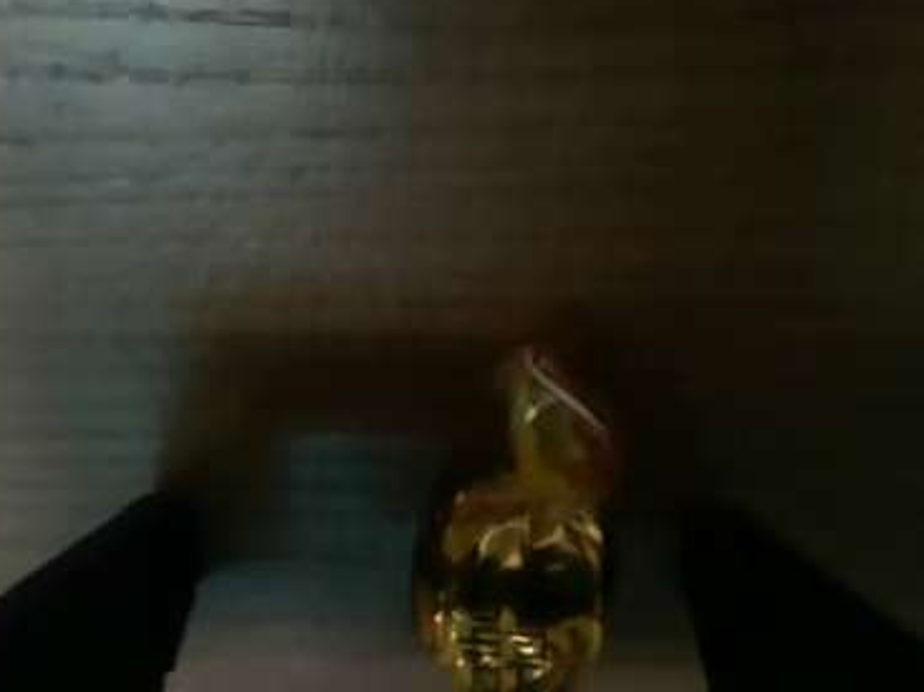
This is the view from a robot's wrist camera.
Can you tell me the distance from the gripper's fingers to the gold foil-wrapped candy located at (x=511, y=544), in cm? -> 2.1 centimetres.
